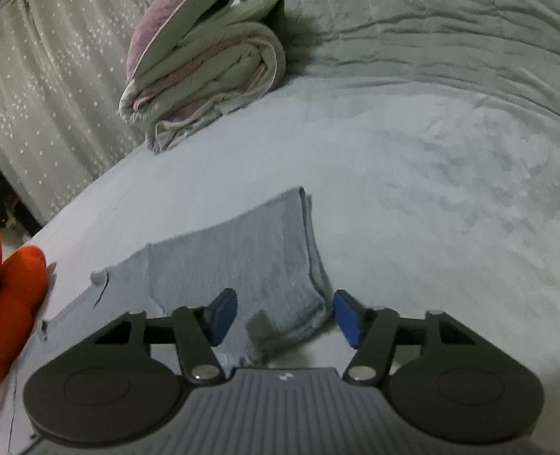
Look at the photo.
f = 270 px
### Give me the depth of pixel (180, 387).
approx. 2.0 in

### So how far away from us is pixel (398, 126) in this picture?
approx. 9.9 in

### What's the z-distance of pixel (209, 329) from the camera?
approx. 3.4 in

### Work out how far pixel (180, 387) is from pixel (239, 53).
approx. 29.2 in

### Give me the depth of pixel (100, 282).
approx. 10.9 in

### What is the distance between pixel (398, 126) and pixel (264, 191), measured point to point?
approx. 6.3 in

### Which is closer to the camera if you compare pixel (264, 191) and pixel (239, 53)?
pixel (264, 191)

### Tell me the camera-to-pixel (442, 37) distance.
approx. 10.4 in

